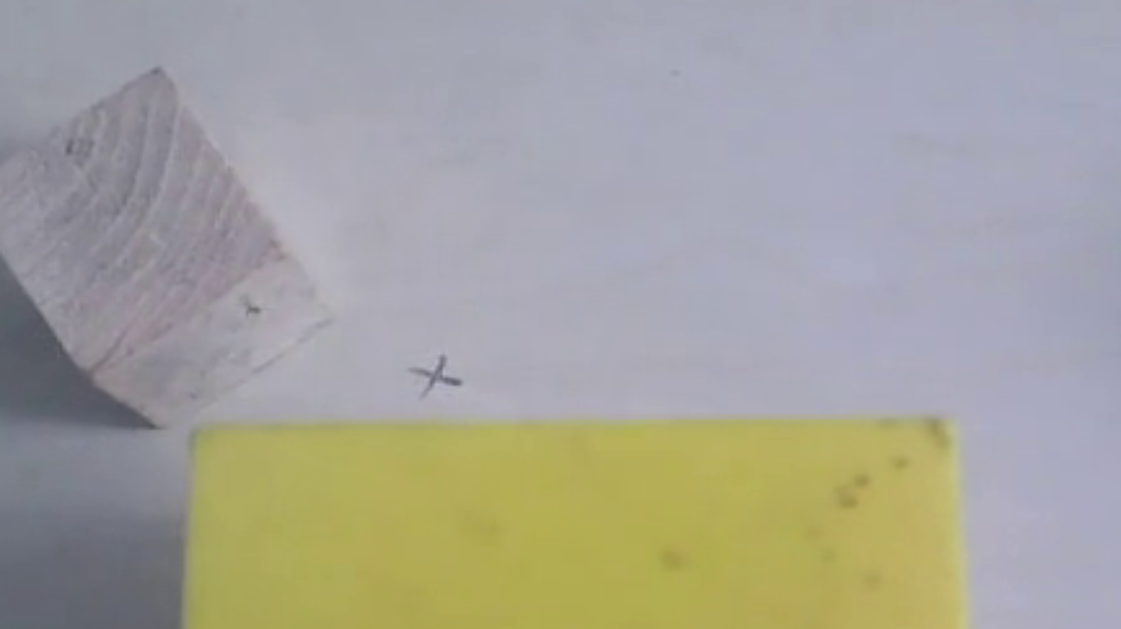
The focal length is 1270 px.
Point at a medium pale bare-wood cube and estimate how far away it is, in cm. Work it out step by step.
Pixel: (161, 278)
Edge pixels: (60, 127), (234, 384)
Apparent size = √((234 - 60)² + (384 - 127)²) = 310 px
True size ≈ 5.3 cm
Depth = focal length × true size / apparent size = 1270 × 5.3 / 310 = 21.7 cm
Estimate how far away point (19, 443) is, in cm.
24.3
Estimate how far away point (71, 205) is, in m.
0.208
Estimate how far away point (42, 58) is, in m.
0.256
